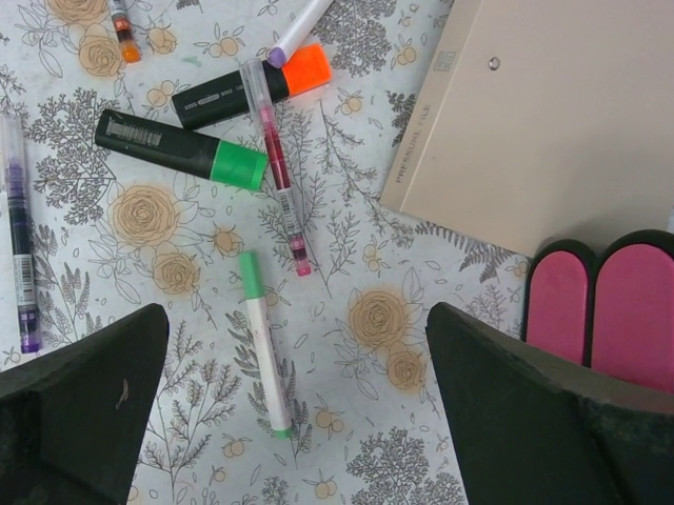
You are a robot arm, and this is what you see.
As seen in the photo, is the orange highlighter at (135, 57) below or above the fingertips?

Above.

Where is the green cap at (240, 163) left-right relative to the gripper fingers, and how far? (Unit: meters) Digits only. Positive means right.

-0.036

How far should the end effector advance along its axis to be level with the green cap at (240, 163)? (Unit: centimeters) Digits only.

14.8

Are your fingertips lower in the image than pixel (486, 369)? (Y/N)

N.

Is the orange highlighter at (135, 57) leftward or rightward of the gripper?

left

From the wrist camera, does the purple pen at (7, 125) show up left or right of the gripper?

left

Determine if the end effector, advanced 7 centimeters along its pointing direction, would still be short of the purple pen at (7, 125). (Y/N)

Y.

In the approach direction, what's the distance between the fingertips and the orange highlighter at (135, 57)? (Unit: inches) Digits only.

7.9

